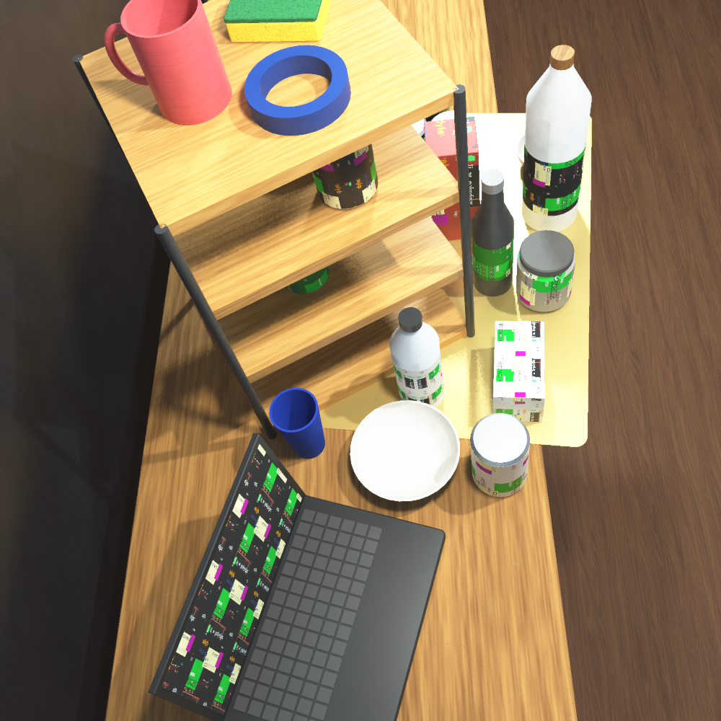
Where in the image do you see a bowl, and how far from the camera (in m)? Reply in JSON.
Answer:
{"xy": [404, 450], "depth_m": 1.144}

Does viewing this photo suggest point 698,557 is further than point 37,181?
Yes

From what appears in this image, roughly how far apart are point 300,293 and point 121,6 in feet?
2.550

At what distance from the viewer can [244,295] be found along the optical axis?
3.043 ft

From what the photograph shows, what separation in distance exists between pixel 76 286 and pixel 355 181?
0.529 m

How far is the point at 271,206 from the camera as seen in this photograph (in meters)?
0.991

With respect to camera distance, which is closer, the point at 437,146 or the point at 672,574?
the point at 437,146

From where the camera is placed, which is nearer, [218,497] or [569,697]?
[569,697]

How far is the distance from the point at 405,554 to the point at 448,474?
0.391ft

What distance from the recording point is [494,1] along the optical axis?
9.019 feet

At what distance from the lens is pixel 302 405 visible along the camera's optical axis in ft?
3.708

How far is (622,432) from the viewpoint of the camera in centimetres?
190.4

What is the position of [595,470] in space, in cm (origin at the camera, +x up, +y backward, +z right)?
(-25.1, -186.7, 53.5)

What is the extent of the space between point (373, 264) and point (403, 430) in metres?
0.238

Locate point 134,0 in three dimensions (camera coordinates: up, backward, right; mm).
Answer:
(354, -806, -222)

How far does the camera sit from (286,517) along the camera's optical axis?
107.6cm

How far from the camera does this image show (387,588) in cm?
104.3

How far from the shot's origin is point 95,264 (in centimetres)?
130.8
